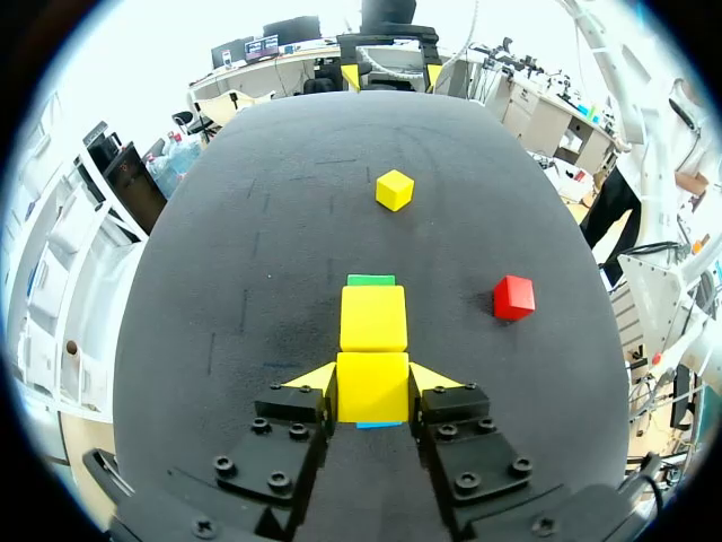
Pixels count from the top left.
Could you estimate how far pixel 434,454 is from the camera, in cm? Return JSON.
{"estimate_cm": 5.5}
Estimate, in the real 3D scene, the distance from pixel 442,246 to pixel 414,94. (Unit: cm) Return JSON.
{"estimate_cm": 51.4}
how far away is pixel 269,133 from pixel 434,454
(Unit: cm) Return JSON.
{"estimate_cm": 50.7}
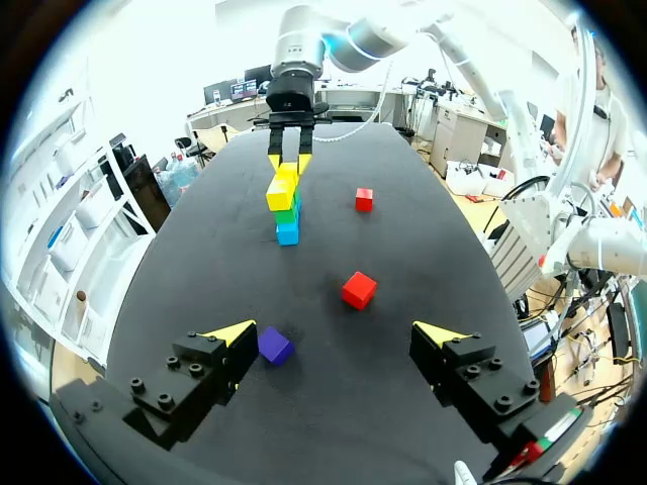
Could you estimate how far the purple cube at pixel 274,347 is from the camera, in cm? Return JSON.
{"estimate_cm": 20.3}
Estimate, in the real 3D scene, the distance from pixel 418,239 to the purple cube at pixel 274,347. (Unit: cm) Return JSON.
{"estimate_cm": 27.3}
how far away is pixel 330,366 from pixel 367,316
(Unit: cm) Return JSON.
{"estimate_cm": 7.8}
